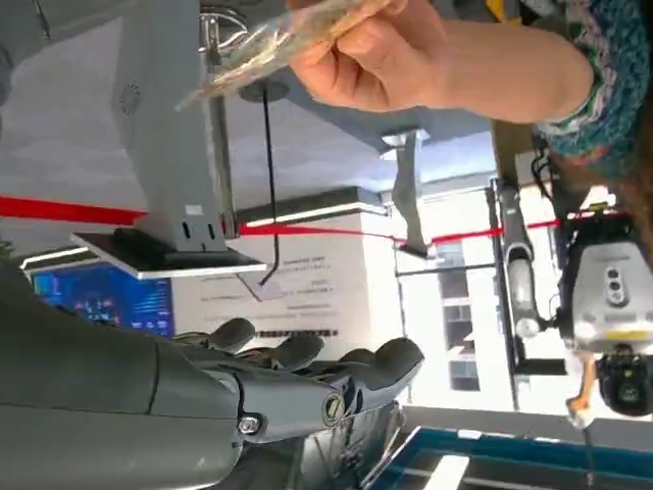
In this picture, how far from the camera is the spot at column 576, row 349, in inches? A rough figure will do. 68
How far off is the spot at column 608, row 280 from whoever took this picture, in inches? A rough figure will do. 65
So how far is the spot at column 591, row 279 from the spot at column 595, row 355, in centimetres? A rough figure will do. 29
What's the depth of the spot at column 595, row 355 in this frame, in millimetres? 1697
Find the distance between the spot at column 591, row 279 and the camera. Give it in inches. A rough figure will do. 66
